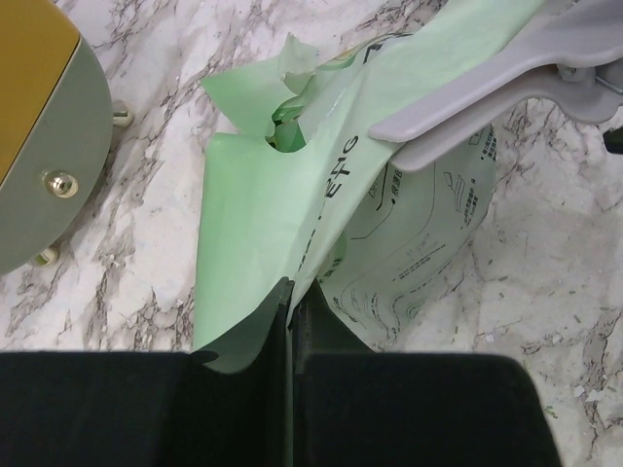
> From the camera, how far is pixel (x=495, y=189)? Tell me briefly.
Pixel (x=495, y=189) is at a depth of 29.9 centimetres.
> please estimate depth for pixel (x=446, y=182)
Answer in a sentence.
From where the picture was taken, pixel (x=446, y=182) is about 18.8 centimetres away.
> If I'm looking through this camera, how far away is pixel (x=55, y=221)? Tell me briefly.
The camera is separated from pixel (x=55, y=221) by 32.8 centimetres.
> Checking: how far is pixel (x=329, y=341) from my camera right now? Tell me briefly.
The depth at pixel (x=329, y=341) is 8.4 centimetres.
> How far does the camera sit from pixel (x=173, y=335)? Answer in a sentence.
Seen from the camera, pixel (x=173, y=335) lies at a depth of 33.6 centimetres.
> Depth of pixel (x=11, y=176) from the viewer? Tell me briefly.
The camera's distance to pixel (x=11, y=176) comes out to 27.8 centimetres.
